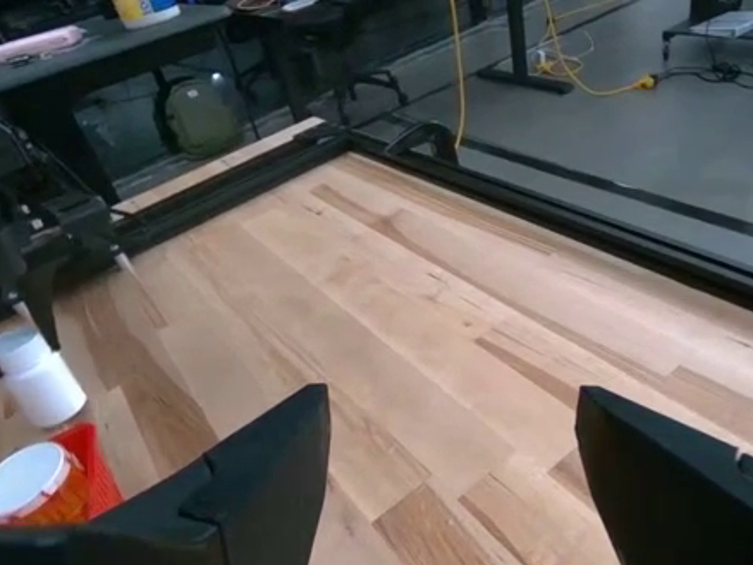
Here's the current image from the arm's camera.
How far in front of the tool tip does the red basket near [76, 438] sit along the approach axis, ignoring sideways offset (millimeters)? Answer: 182
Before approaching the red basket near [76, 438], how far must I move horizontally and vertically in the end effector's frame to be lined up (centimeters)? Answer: 20.8 left and 13.0 down
